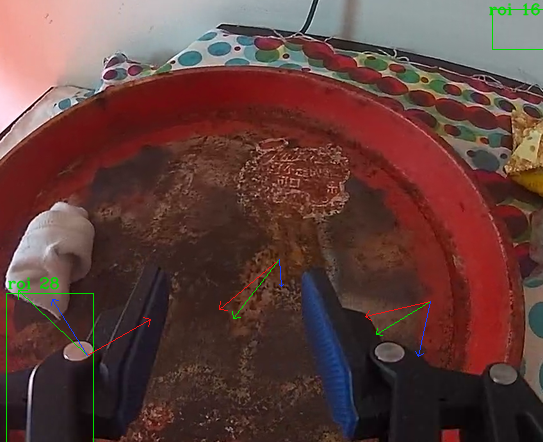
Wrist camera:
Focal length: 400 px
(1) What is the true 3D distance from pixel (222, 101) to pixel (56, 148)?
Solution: ~13.4 cm.
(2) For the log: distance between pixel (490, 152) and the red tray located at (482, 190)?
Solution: ~9.9 cm.
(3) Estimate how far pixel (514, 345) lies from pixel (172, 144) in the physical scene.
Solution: ~25.5 cm.
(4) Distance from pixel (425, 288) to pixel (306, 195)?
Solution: ~9.5 cm.
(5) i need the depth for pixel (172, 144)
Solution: ~28.1 cm.
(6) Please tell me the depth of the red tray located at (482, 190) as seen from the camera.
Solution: ~20.2 cm.
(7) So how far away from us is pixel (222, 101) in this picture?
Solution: ~29.7 cm.
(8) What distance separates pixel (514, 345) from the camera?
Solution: ~14.4 cm.
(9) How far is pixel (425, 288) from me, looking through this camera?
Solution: ~20.6 cm.
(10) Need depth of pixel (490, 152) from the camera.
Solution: ~27.7 cm.
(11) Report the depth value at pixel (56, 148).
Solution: ~25.2 cm.
